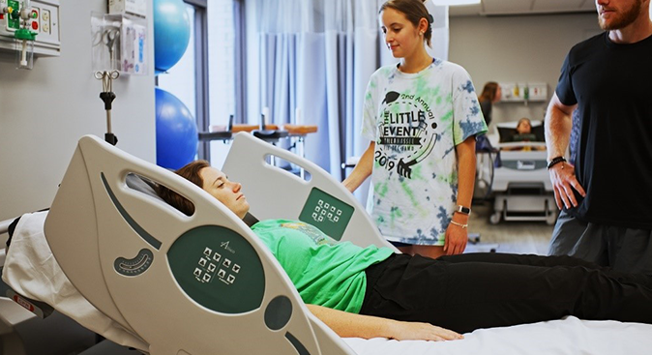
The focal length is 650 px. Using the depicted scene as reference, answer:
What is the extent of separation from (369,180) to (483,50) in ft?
13.9

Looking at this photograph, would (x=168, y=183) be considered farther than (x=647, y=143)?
No

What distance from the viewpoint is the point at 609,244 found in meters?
1.96

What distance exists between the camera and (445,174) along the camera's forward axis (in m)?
2.10

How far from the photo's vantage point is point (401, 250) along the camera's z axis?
2267 millimetres

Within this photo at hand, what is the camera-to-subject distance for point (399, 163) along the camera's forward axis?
212cm

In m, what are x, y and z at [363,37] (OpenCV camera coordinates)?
(0.27, -1.00, 4.60)

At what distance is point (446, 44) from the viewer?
171 inches

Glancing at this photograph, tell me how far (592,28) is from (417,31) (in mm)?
6770

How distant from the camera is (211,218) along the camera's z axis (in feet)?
4.32

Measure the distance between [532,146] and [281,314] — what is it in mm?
5604

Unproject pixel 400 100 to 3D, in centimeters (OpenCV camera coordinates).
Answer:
(24, -25, 210)

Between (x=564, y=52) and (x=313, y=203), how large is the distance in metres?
6.76

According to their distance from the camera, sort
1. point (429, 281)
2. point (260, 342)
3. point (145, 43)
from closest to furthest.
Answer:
1. point (260, 342)
2. point (429, 281)
3. point (145, 43)

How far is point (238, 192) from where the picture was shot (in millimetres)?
1768

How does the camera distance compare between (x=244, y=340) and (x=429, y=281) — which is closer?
(x=244, y=340)

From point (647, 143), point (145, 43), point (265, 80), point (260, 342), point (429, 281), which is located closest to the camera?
point (260, 342)

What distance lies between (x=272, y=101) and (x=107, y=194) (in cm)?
367

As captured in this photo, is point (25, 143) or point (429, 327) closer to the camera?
point (429, 327)

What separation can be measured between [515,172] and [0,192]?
17.0ft

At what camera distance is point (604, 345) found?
4.30ft

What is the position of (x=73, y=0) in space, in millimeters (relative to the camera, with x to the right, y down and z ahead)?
(-911, -638, 2308)

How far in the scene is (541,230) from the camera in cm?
601
